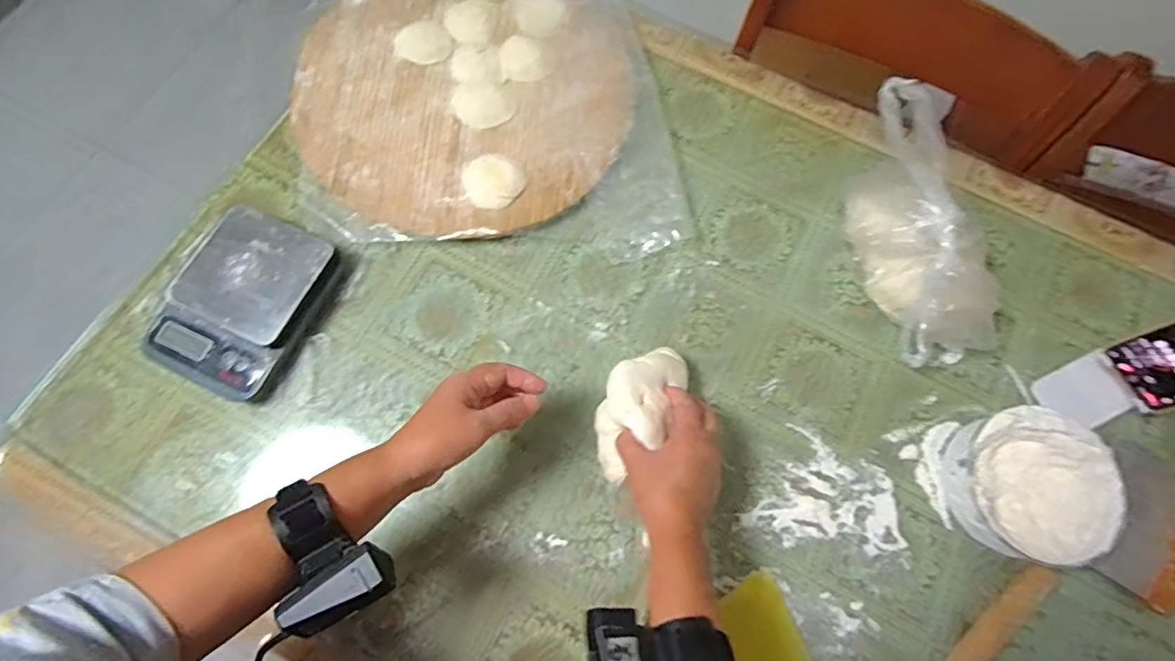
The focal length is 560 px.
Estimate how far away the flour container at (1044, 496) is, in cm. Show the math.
Edge pixels: (940, 483), (1124, 483)
Actual size ≈ 17.8 cm
Size in the image = 1124 − 940 = 184 px
Depth = focal length × actual size ÷ size in the image = 560 × 17.8 ÷ 184 = 54.2 cm
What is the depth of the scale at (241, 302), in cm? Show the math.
Edge pixels: (284, 221), (197, 384)
Actual size ≈ 19.1 cm
Size in the image = √((284 − 197)² + (384 − 221)²) = 185 px
Depth = focal length × actual size ÷ size in the image = 560 × 19.1 ÷ 185 = 57.8 cm
